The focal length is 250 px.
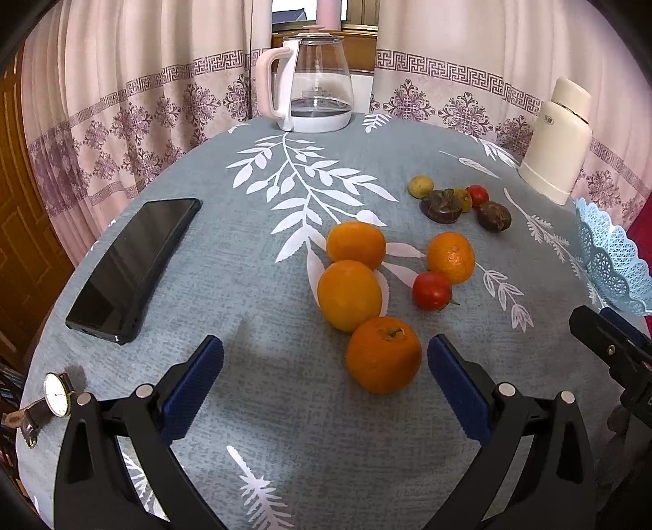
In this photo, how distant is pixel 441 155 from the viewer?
0.35m

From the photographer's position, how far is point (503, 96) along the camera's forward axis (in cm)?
39.3

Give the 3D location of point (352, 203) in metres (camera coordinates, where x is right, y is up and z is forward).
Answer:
(0.028, 0.063, 0.241)

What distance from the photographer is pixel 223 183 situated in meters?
0.26

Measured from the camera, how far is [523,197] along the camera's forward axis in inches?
11.29

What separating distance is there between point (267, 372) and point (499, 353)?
0.15 metres

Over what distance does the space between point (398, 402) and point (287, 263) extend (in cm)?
12.1

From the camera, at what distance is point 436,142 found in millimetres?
391

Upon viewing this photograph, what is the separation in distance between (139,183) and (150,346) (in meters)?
0.95

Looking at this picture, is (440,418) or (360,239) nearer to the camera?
(440,418)

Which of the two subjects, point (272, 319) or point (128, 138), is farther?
point (128, 138)

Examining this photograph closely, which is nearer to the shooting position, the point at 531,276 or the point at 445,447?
the point at 445,447

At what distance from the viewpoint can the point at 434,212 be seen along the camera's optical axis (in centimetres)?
22.4

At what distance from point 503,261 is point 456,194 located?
0.09m

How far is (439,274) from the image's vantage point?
15.6 centimetres

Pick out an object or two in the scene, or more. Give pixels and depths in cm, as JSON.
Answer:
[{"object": "small red tomato", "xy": [432, 290], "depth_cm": 15.0}]

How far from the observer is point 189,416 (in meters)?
0.07

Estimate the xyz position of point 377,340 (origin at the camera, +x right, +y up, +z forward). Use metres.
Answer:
(0.025, -0.034, 0.110)
